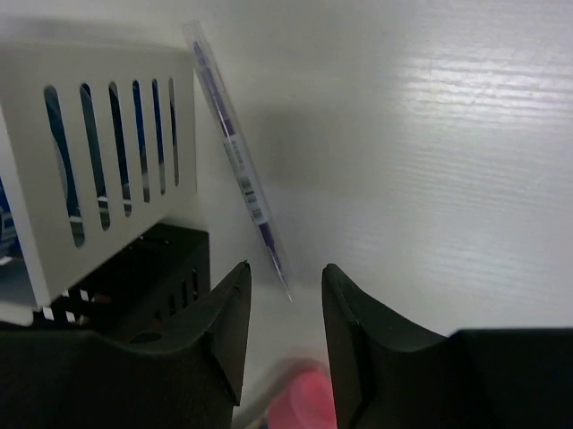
(1) What about the thin pen, within 27 millimeters of the jaw tips?
Solution: no
(2) How far does the hand need to go straight ahead to be even with the white slotted cup near x=107, y=153? Use a full sentence.
Solution: Along where the gripper points, the separation between its tips and the white slotted cup near x=107, y=153 is 16 millimeters.
(3) Is the black cup near x=148, y=277 less than 100 millimeters from the gripper's fingertips?
Solution: yes
(4) Say the depth of the pink-red marker. Use a full sentence.
Solution: Seen from the camera, the pink-red marker lies at a depth of 205 millimeters.
